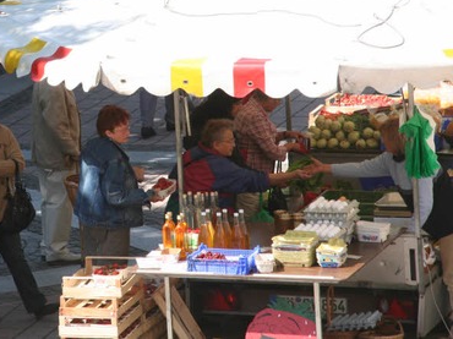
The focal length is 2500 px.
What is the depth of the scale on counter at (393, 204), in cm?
1649.7
